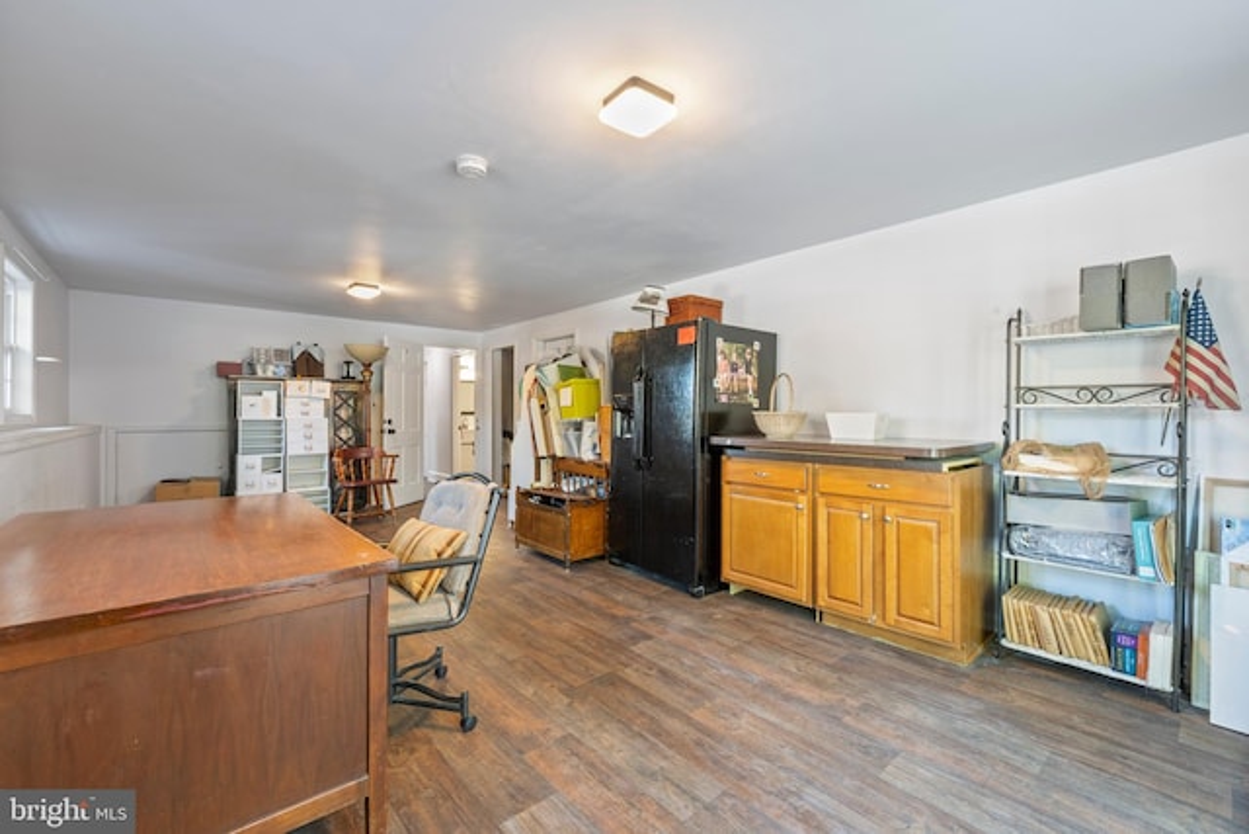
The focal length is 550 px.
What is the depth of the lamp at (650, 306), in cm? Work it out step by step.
Edges: (658, 285), (637, 312)
True size: about 27.0 cm
Size in pixels = sqrt((658 - 637)^2 + (312 - 285)^2) = 34 px
Depth = focal length * true size / size in pixels = 550 * 27.0 / 34 = 436.8 cm
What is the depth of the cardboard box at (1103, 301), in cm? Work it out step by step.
Edges: (1101, 264), (1100, 331)
True size: about 30.0 cm
Size in pixels = sqrt((1101 - 1100)^2 + (331 - 264)^2) = 67 px
Depth = focal length * true size / size in pixels = 550 * 30.0 / 67 = 246.3 cm
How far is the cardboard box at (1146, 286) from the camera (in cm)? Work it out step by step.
Edges: (1150, 256), (1150, 326)
True size: about 30.0 cm
Size in pixels = 326 - 256 = 70 px
Depth = focal length * true size / size in pixels = 550 * 30.0 / 70 = 235.7 cm
